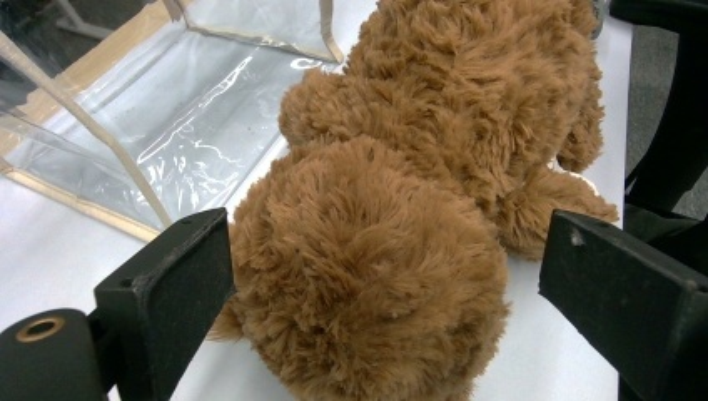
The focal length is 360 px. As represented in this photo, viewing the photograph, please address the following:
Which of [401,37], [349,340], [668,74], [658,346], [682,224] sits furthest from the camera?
[668,74]

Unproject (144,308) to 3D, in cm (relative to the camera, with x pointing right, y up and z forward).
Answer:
(-3.4, -1.8, 5.9)

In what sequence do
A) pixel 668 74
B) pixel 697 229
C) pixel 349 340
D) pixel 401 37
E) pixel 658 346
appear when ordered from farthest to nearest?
1. pixel 668 74
2. pixel 697 229
3. pixel 401 37
4. pixel 349 340
5. pixel 658 346

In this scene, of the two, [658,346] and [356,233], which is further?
[356,233]

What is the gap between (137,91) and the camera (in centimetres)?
36.9

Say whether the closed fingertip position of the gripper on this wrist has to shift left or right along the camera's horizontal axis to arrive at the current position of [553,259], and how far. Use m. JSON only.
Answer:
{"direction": "right", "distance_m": 0.042}

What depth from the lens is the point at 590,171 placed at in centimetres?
28.0

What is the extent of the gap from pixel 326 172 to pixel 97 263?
230 mm

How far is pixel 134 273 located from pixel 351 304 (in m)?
0.062

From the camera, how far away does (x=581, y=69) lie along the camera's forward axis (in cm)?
16.8

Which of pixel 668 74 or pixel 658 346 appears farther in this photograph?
pixel 668 74

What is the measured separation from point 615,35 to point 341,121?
364 mm

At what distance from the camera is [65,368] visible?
5.0 cm

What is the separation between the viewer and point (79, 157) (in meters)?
0.325

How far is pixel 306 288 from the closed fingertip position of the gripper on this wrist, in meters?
0.033

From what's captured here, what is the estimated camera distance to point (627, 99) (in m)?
0.319

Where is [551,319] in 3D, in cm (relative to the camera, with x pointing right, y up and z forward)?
(12.3, -7.4, 22.1)

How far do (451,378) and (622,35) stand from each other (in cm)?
41.7

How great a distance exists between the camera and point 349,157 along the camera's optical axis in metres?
0.138

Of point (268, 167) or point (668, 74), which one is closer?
point (268, 167)

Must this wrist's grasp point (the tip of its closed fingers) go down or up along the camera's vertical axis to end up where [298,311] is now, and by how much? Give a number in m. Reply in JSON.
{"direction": "down", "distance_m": 0.029}

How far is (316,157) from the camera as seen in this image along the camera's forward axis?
5.80 inches

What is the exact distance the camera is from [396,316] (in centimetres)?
10.6

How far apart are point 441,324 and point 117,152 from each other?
33.1 centimetres

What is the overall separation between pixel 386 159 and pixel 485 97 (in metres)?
0.051

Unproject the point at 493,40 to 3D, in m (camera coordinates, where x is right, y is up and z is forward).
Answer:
(0.060, 0.068, 0.153)

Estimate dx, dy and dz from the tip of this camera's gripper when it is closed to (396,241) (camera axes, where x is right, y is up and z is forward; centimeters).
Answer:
(0.3, -0.6, 0.1)
